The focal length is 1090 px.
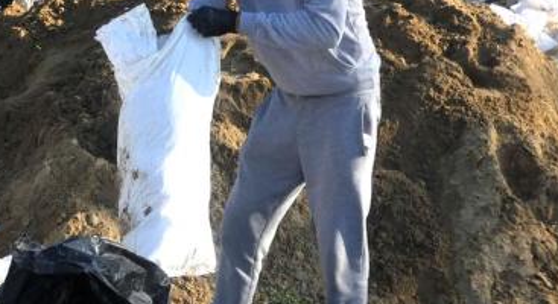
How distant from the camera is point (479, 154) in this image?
16.1 feet

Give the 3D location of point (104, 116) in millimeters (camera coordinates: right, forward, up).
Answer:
(-828, 5134, 168)

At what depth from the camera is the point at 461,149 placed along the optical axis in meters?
4.98

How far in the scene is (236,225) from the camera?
3.41 metres

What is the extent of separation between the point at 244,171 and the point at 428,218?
5.01 feet

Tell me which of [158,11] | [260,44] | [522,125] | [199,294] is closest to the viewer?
[260,44]

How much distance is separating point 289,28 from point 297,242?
1.67 metres

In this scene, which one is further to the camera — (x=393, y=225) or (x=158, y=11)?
(x=158, y=11)

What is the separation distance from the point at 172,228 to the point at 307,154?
0.65m

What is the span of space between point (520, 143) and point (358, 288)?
1906 mm

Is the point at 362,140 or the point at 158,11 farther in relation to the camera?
the point at 158,11

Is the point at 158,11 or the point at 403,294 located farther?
the point at 158,11

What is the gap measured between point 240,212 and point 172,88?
0.48 m

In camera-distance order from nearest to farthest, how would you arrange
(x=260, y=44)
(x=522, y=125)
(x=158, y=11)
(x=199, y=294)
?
(x=260, y=44), (x=199, y=294), (x=522, y=125), (x=158, y=11)

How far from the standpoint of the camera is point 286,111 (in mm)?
3289

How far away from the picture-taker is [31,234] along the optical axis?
4.48 m

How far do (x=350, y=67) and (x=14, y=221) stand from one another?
204cm

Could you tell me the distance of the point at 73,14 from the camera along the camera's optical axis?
6.98 meters

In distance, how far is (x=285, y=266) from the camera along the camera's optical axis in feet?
14.7

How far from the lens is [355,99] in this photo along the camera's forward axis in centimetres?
319

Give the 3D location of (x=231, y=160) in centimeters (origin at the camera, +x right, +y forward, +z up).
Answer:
(-21, 485, -4)

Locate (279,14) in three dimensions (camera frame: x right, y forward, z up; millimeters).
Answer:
(0, 3123, 393)

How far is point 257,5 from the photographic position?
130 inches
